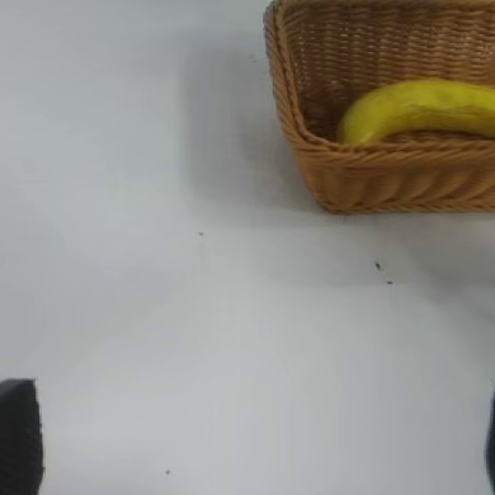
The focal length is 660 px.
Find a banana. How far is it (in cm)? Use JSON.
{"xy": [451, 111], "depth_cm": 44.4}
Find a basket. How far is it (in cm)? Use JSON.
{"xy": [457, 184], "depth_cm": 40.0}
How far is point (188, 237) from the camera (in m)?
0.415
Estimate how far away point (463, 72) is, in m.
0.500
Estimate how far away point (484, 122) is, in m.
0.450
